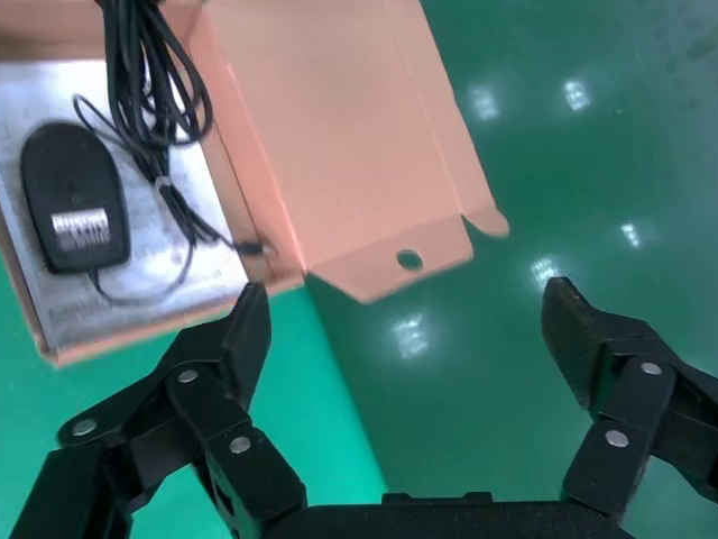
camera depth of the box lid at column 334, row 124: 425 millimeters
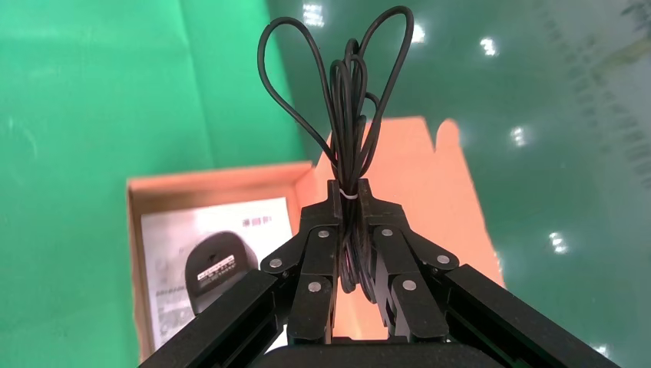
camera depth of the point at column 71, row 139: 308 millimeters
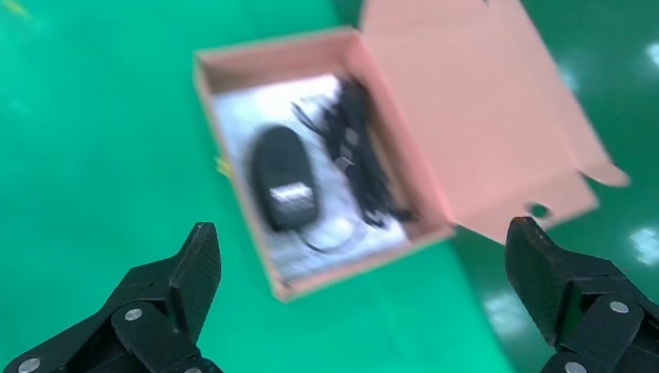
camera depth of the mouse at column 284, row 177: 436 millimeters
